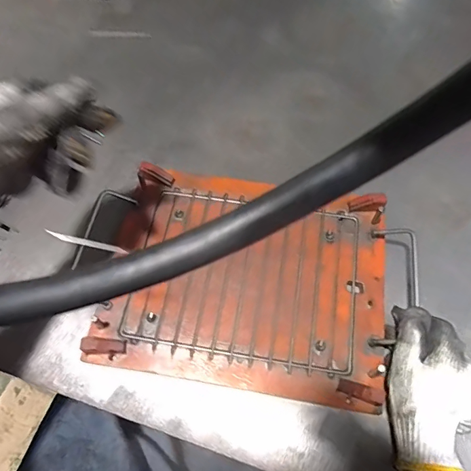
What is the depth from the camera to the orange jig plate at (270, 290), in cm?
45.8
